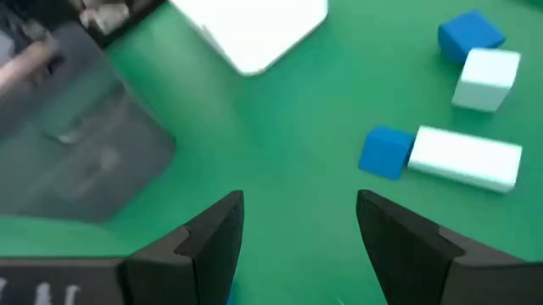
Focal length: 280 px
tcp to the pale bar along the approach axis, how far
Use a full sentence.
In the pointing direction, the distance still to close between the jaws and the pale bar is 3 inches.
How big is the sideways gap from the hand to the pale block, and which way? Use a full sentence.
The TCP must translate sideways to align with the pale block, by 5 inches right.
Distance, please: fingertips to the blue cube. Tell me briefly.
The blue cube lies roughly 5 inches from the fingertips.
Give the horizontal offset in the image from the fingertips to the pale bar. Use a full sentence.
The lateral move that lines the hand up with the pale bar is 5 inches right.
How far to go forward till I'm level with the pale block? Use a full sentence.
Along where the gripper points, the separation between its tips and the pale block is 4 inches.
